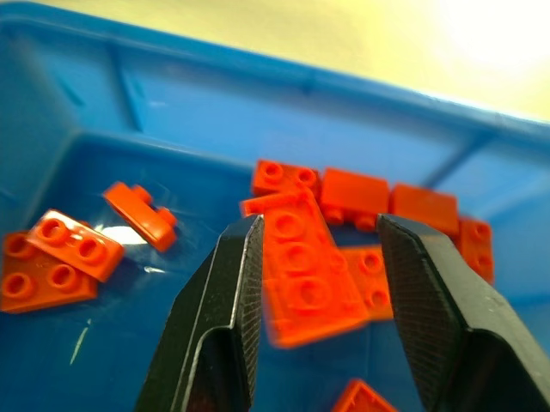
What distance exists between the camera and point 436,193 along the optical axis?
0.158 m

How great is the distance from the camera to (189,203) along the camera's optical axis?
0.158m

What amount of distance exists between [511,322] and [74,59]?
0.507 feet

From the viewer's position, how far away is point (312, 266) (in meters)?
0.130

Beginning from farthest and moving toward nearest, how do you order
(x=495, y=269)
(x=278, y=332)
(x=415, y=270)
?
1. (x=495, y=269)
2. (x=278, y=332)
3. (x=415, y=270)

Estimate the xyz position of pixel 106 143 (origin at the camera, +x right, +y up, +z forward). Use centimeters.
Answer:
(-8.0, 3.0, 16.5)

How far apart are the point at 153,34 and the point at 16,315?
0.382 ft

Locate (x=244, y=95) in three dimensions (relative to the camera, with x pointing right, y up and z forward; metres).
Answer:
(-0.010, 0.042, 0.130)

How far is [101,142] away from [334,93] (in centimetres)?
11.4

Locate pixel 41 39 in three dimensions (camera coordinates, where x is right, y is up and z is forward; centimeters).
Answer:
(-8.2, 6.0, 12.0)

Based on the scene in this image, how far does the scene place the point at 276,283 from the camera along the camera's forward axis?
126mm

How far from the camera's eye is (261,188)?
0.150 m

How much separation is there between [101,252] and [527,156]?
17.0 cm

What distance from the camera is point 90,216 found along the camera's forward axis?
150mm

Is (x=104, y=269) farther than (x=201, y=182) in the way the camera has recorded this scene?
No

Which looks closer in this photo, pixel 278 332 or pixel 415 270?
pixel 415 270

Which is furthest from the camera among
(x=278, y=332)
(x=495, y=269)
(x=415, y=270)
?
(x=495, y=269)

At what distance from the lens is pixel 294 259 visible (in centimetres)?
13.2

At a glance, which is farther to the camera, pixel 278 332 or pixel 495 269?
pixel 495 269

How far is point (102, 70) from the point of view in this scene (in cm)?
13.0

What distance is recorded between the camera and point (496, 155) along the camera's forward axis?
0.136m

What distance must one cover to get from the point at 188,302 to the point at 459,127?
116 millimetres

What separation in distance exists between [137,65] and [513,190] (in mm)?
167
